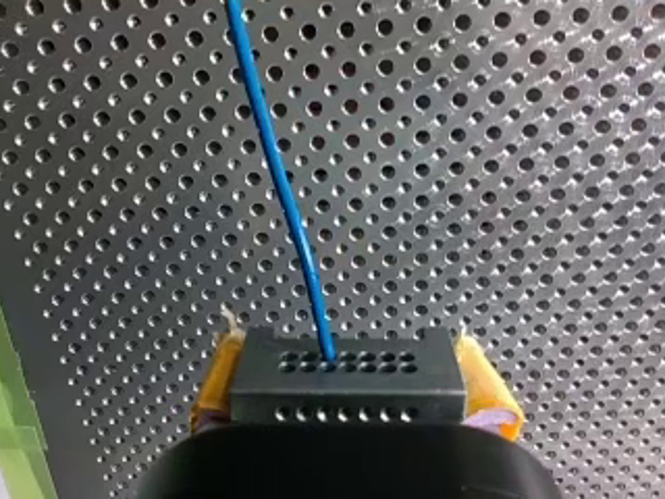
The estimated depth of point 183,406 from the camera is 464 millimeters.
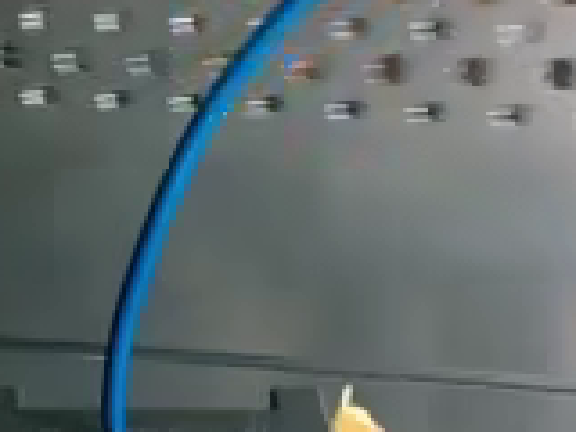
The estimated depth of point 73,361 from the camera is 296 millimeters.
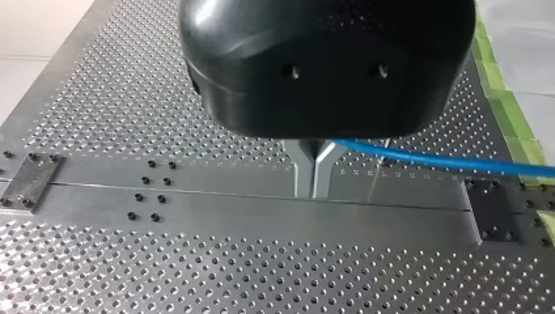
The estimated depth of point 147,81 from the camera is 702 millimeters.
